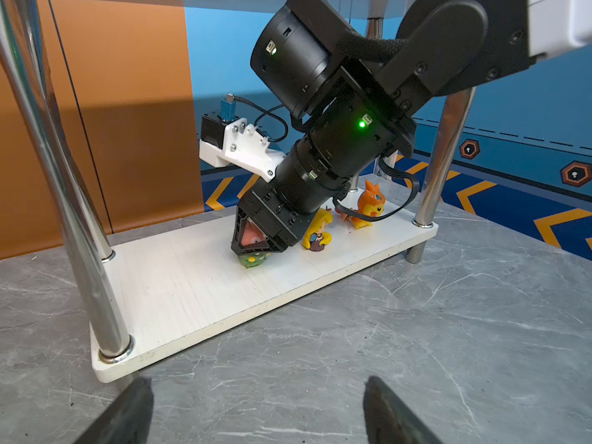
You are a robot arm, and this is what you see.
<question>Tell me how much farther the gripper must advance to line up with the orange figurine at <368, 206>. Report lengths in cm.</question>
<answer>32.1 cm</answer>
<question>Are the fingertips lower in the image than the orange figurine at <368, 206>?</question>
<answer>yes</answer>
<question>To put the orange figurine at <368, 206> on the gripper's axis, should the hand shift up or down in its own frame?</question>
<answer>down</answer>
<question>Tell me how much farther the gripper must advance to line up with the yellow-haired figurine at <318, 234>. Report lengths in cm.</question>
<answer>27.8 cm</answer>
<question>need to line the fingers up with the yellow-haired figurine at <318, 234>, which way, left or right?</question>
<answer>right</answer>
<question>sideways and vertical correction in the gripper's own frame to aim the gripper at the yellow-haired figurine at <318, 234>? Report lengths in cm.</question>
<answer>8.7 cm right; 8.7 cm down</answer>
